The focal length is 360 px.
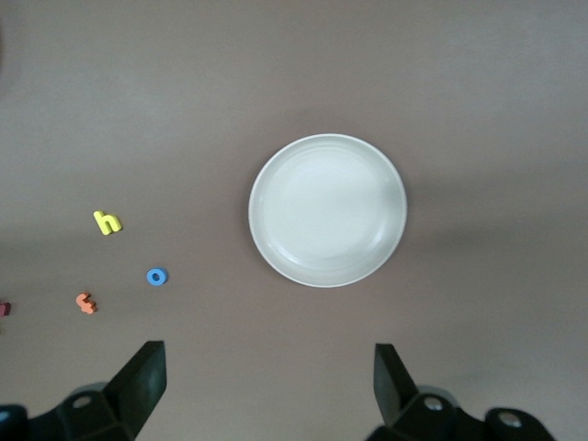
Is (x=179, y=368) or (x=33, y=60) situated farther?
(x=179, y=368)

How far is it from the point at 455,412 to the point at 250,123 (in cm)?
40.1

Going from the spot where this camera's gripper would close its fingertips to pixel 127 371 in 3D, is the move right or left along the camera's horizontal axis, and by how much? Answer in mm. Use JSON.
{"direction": "left", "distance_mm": 48}

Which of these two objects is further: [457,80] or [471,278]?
[471,278]

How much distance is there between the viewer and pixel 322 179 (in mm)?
456

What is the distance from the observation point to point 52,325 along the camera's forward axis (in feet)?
1.68

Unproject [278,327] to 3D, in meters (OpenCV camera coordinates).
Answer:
(-0.025, 0.152, 0.512)

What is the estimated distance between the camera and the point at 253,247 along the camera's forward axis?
48.4cm

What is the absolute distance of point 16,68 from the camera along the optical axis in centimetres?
43.0

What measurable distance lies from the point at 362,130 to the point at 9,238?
19.50 inches

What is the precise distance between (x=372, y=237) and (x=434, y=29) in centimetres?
26.3

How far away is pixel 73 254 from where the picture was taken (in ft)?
1.59

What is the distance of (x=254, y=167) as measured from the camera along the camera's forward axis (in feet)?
1.50

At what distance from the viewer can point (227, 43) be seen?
16.68 inches

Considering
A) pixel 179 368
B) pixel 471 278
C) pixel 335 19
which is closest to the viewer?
pixel 335 19

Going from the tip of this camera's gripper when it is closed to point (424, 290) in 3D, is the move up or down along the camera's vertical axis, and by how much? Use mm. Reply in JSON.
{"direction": "down", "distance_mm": 37}

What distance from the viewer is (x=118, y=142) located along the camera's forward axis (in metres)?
0.45

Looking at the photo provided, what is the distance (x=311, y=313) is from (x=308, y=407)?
6.25 inches

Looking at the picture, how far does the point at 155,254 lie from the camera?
1.595 feet

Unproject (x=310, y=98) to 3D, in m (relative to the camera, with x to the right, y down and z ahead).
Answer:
(0.017, -0.152, 0.439)

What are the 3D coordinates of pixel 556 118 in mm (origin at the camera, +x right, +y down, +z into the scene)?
(328, -130, 445)

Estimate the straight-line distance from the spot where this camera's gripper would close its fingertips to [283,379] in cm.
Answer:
41.0

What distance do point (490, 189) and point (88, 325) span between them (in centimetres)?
59.1

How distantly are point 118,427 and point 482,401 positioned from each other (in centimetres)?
60.2

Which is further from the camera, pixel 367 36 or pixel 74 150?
pixel 74 150

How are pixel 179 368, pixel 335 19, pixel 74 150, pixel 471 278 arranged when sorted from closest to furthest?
pixel 335 19 < pixel 74 150 < pixel 471 278 < pixel 179 368

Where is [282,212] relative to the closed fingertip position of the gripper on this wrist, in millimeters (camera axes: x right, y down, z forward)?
(-7, -72, 301)
